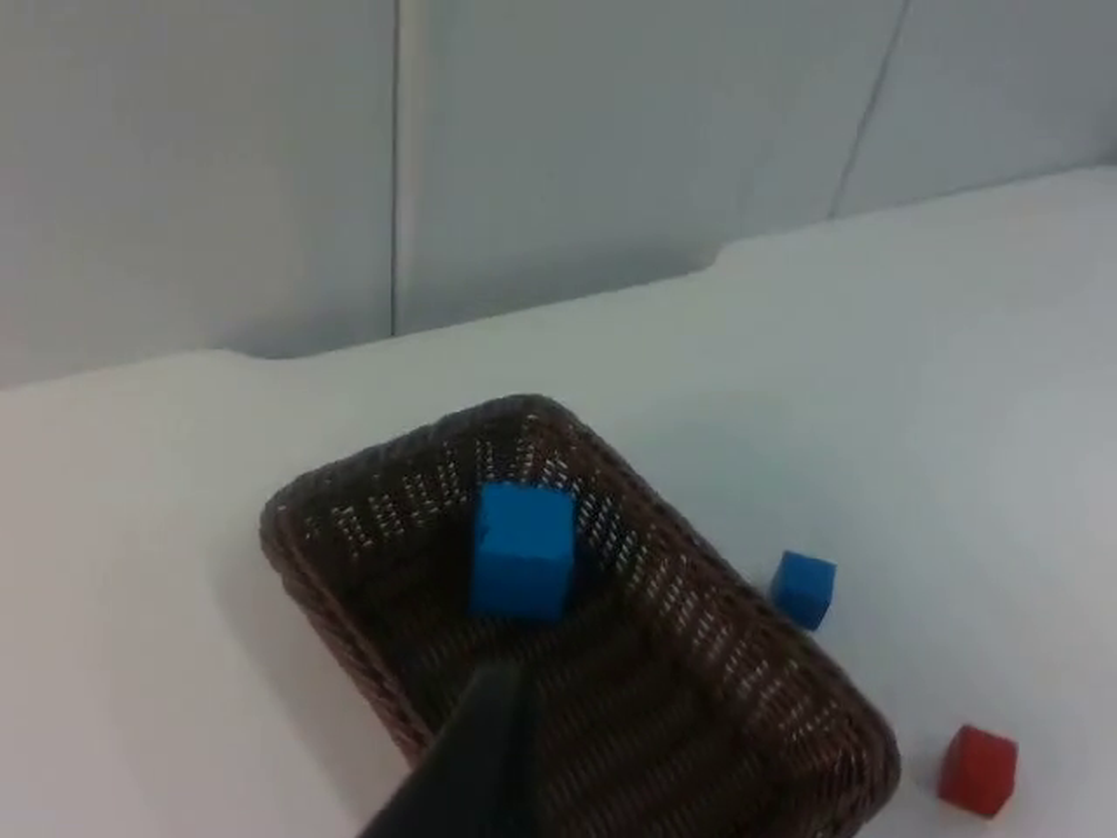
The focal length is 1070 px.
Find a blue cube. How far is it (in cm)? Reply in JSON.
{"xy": [526, 522], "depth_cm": 54.8}
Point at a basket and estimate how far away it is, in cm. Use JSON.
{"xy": [695, 720], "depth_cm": 54.1}
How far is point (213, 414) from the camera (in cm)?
67.2
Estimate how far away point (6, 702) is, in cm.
51.8
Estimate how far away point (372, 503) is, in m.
0.571
